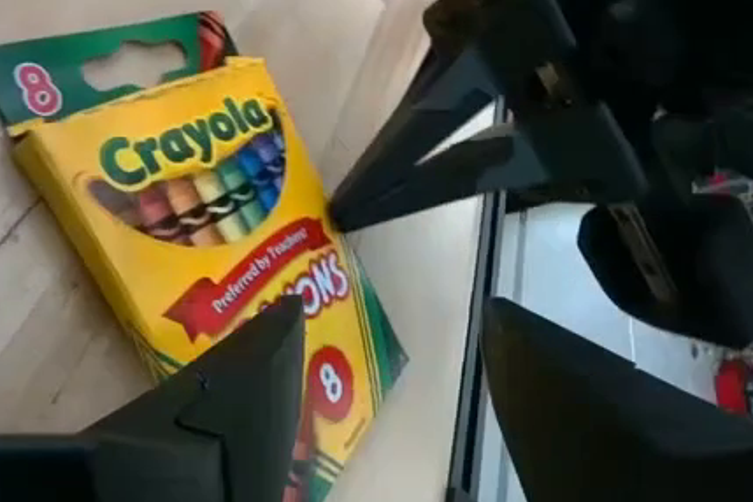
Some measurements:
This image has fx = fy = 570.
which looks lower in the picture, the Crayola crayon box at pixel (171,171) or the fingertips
The fingertips.
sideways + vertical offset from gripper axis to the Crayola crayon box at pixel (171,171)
Left 0.046 m / up 0.024 m.
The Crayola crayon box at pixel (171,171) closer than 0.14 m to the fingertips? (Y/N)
Y.
